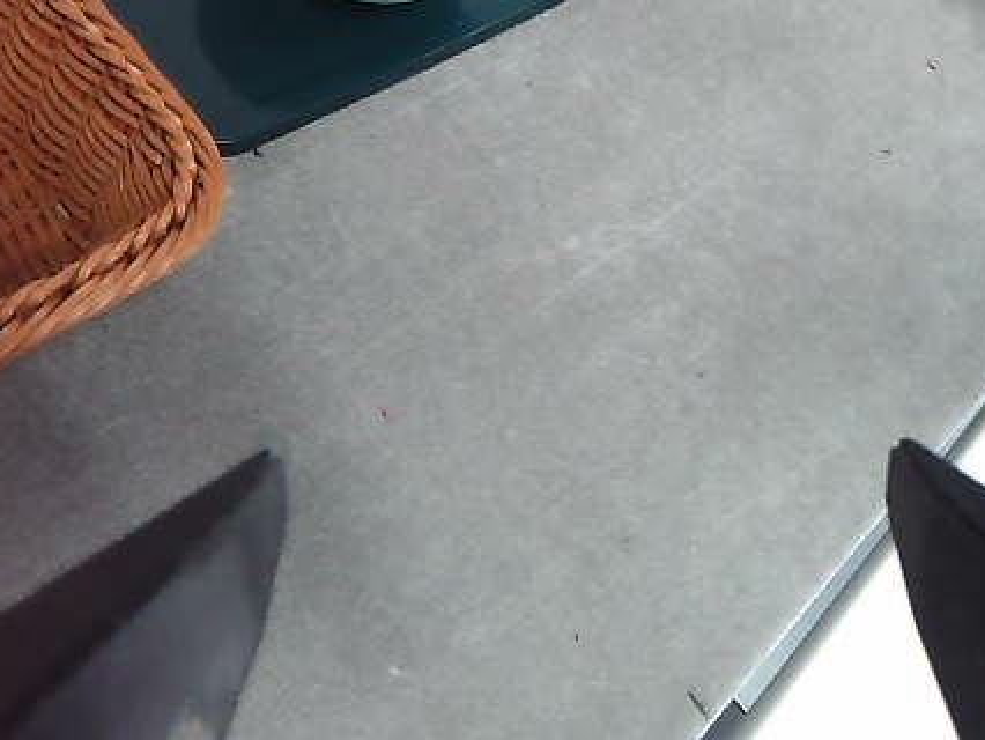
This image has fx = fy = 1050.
how much to nudge the hand left or right for the basket at (93,193)
Roughly is fine.
0.16 metres to the left.
Say how far the tool tip is from the dark tray at (267,54). Roughly is fine.
Estimated at 0.33 metres.
Is the basket at (93,193) beyond where the jaws end up after a 0.1 metres advance along their pointing direction? Reply YES or NO.
YES
